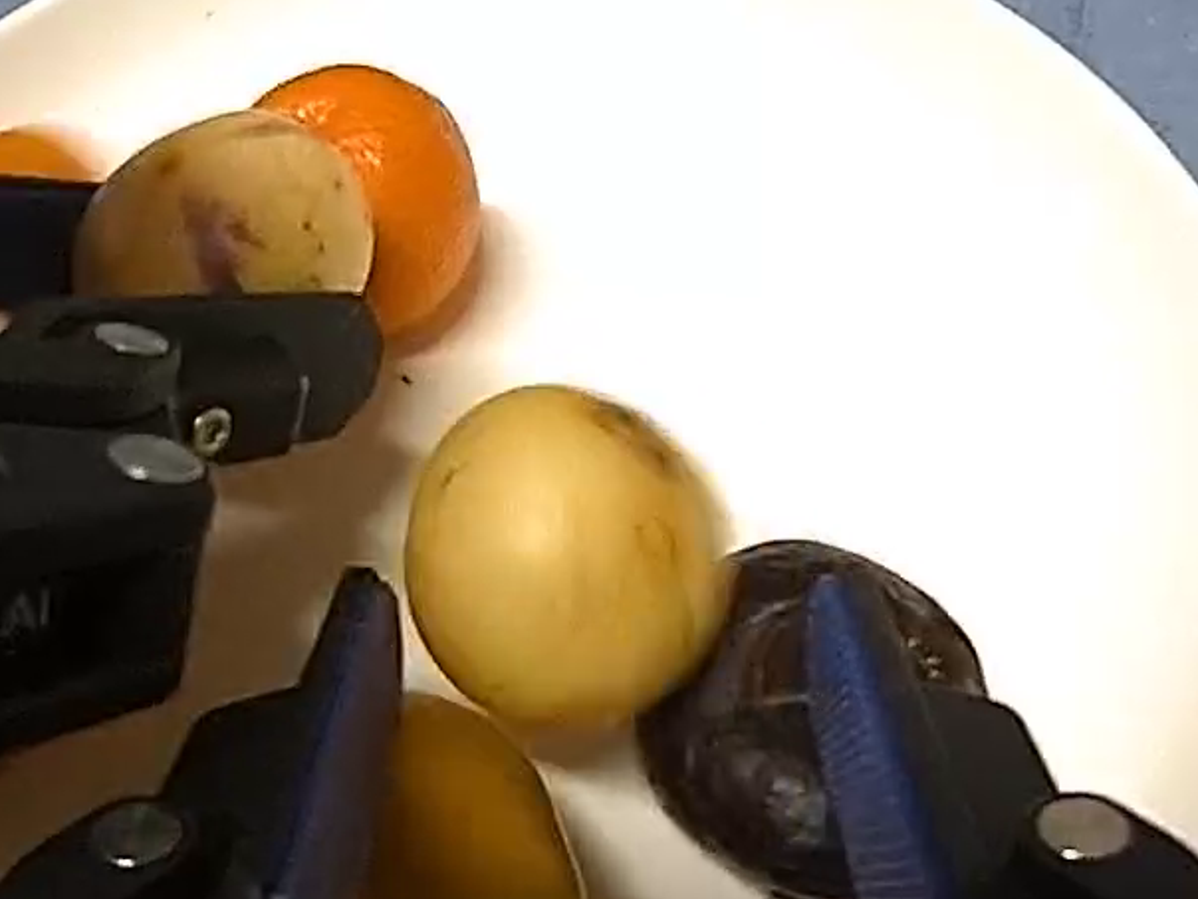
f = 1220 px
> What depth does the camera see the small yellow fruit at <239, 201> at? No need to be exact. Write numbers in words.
Six inches.
